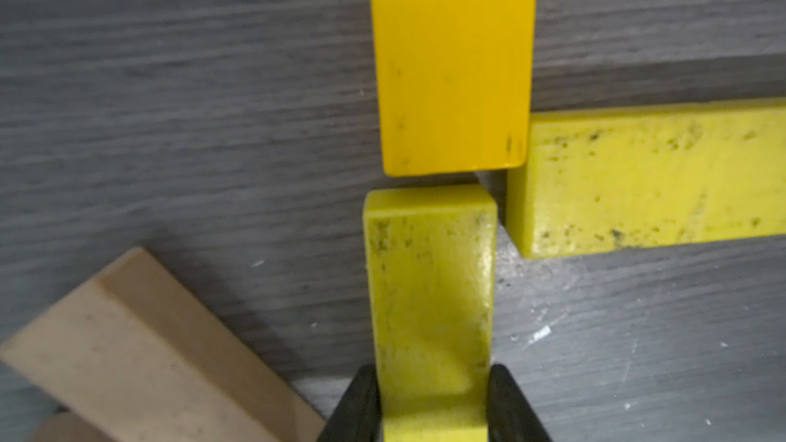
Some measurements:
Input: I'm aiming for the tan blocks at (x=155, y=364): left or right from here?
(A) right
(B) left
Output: B
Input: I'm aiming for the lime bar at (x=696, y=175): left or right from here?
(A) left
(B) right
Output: B
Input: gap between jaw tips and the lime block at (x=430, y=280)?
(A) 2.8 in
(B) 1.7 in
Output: B
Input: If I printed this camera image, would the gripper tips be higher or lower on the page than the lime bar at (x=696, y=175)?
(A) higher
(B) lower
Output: B
